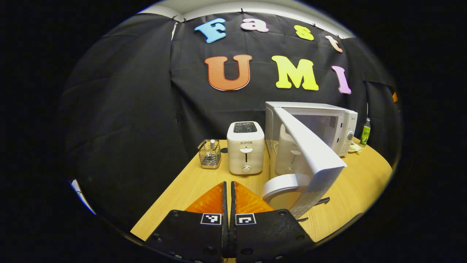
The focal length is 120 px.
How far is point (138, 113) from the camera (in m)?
0.466
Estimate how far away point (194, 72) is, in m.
0.635
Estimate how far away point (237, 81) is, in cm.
65.5
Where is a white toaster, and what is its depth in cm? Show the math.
Pixel: (245, 134)
Endpoints: (227, 148), (263, 147)
Apparent span = √((263 − 227)² + (148 − 147)²) = 36 px
True span ≈ 11.1 cm
Depth = focal length × true span / apparent span = 120 × 11.1 / 36 = 37.0 cm
